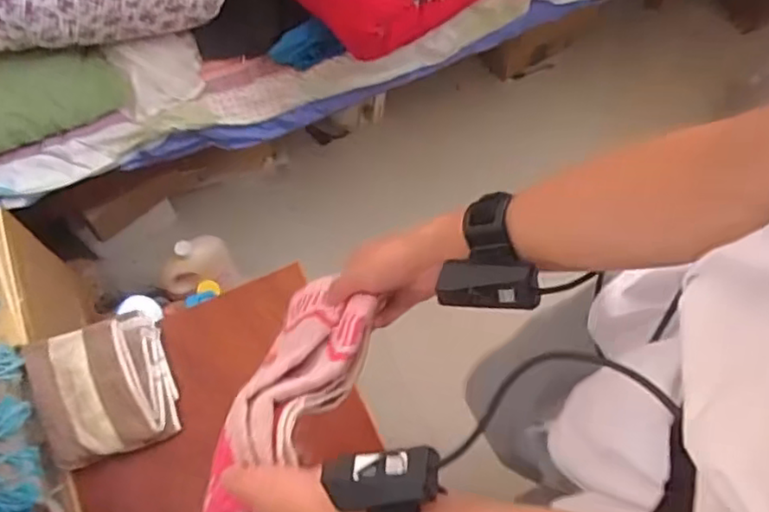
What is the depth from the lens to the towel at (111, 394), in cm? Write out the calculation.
Edges: (35, 412), (171, 370)
Real size across the view: about 19.8 cm
Apparent size = sqrt((171 - 35)^2 + (412 - 370)^2) = 142 px
Focal length: about 650 px
Depth = focal length * real size / apparent size = 650 * 19.8 / 142 = 90.6 cm
